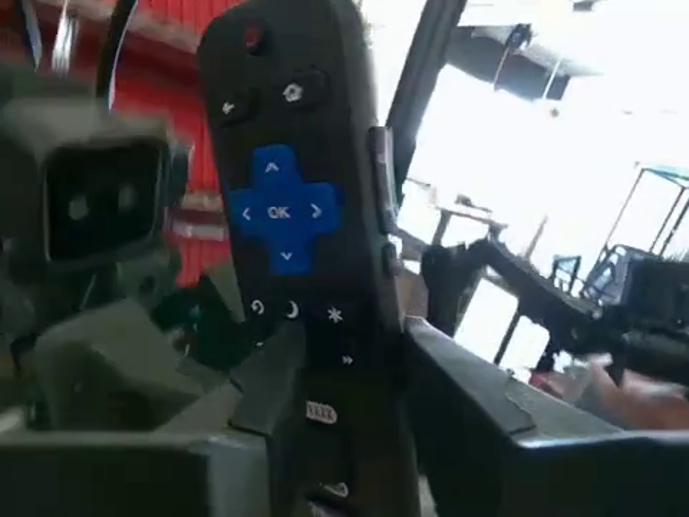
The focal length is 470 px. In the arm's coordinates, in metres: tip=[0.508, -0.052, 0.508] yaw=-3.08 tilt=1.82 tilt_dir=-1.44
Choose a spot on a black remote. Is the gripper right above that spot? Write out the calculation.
Black remote: pixel (299, 138)
Spot straight below the gripper: (324, 458)
Offset right in the image: about -0.024 m
Offset up in the image: about -0.014 m (as if seen from straight overhead; perspective puts the point's pixel above the landing spot)
Image right, in the arm's axes = (cos(yaw), sin(yaw)) = (cos(-3.08), sin(-3.08)) = (-0.998, -0.062)
Image up, in the arm's axes = (-sin(yaw), cos(yaw)) = (0.062, -0.998)
Move = offset right * image right + offset up * image up = -0.024 * (-0.998, -0.062) + (-0.014) * (0.062, -0.998) = (0.023, 0.015) m
Target = tip + move = (0.508, -0.052) + (0.023, 0.015) = (0.531, -0.037) m
Length of the move = sqrt(0.023^2 + 0.015^2) = 0.027 m
Lined up (within 0.02 m)? 0.027 >= 0.02, so no
